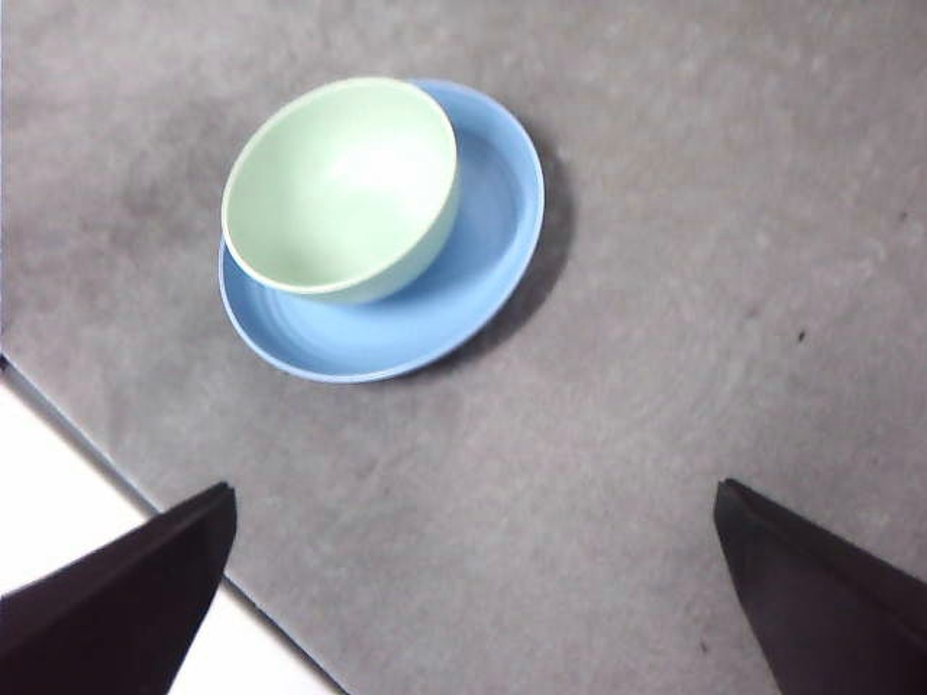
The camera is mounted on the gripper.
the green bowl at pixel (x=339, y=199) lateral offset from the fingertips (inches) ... 3.3 left
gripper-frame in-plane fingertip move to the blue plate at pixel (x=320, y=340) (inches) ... 3.5 left / 2.4 down
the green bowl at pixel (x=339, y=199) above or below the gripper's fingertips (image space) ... above
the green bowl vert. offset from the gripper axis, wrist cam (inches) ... 0.4 up
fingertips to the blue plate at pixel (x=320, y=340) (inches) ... 10.6
